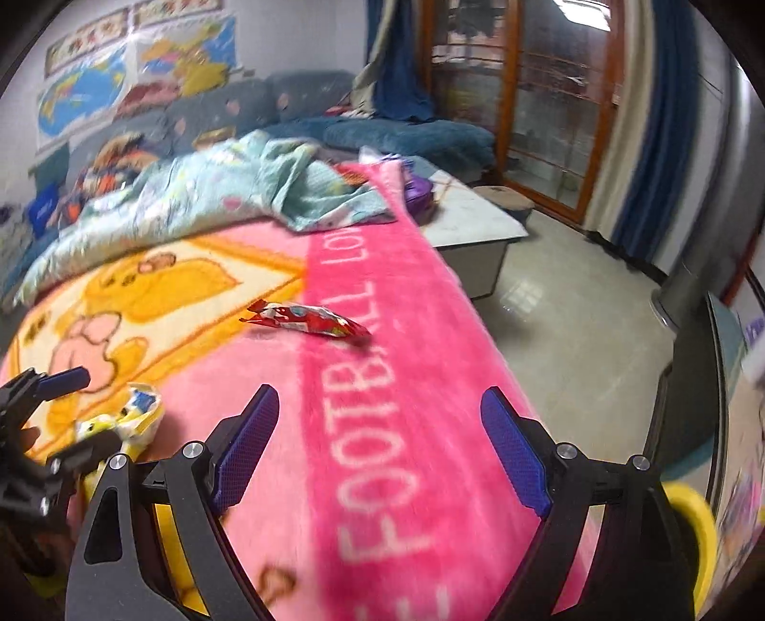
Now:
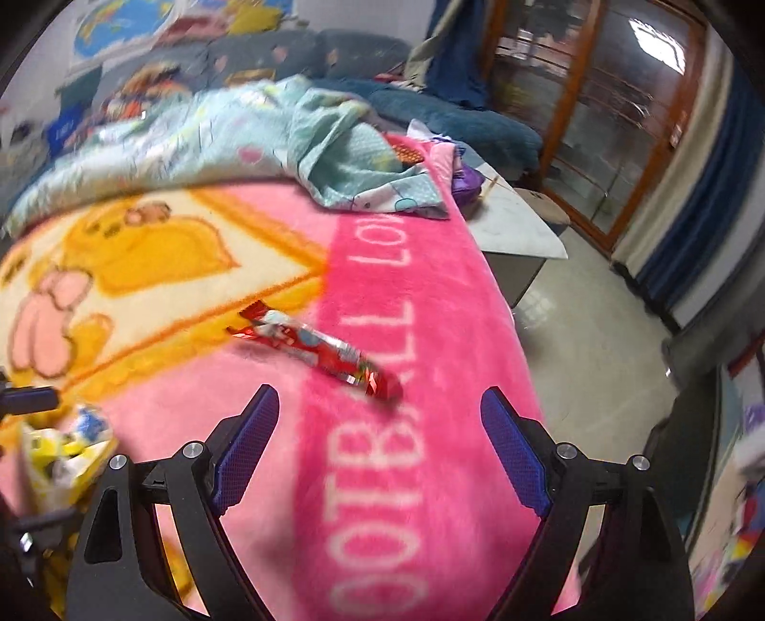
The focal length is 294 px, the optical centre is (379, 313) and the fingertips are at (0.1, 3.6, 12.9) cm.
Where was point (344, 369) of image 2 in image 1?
[326, 326]
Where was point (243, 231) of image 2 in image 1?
[239, 260]
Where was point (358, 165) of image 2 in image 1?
[318, 195]
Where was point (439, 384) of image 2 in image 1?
[399, 329]
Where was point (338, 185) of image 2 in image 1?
[305, 213]
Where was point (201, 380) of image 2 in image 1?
[225, 360]
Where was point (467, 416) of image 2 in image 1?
[424, 346]
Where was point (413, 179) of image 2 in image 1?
[362, 196]
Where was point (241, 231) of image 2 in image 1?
[237, 260]
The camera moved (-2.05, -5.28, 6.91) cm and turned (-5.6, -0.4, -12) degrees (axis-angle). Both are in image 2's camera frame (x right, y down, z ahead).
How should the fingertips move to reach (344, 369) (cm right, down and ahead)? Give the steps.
In image 1: (326, 326)
Lens distortion: small
Corrected for the turn = (326, 326) rotated by (5.6, 0.4, 12) degrees = (329, 286)
Parallax in y = 286 − 369 = -83 px
Pixels from centre = 286 − 313 = -27 px
Depth = (focal length × move down − pixels from centre × move ahead) ÷ parallax = (294 × (-5.28) − (-27) × 6.91) ÷ (-83) = (-1552.32 − (-186.57)) ÷ (-83) = -1365.75 ÷ (-83) = 16.5 cm
Right of the camera = (x − centre x) × depth ÷ focal length = (344 − 379) × 16.5 ÷ 294 = -2.0 cm
Down from the camera = (y − centre y) × depth ÷ focal length = (369 − 313) × 16.5 ÷ 294 = 3.1 cm
Offset = (right, down, depth) − fingertips = (-2.0, 3.1, 16.5) − (0.1, 3.6, 12.9) = (-2.1, -0.5, 3.6) cm
Between the fingers? no
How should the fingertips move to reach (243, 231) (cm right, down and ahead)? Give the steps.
In image 1: (239, 260)
Lens distortion: large, but it has little effect on this depth
Corrected for the turn = (239, 260) rotated by (5.6, 0.4, 12) degrees = (255, 201)
Parallax in y = 201 − 231 = -30 px
Pixels from centre = 201 − 313 = -112 px
Depth = (focal length × move down − pixels from centre × move ahead) ÷ parallax = (294 × (-5.28) − (-112) × 6.91) ÷ (-30) = (-1552.32 − (-773.92)) ÷ (-30) = -778.4 ÷ (-30) = 25.9 cm
Right of the camera ≈ -13.4 cm
Down from the camera ≈ -8.1 cm
Offset = (right, down, depth) − fingertips = (-13.4, -8.1, 25.9) − (0.1, 3.6, 12.9) = (-13.5, -11.7, 13.0) cm
Between the fingers? no
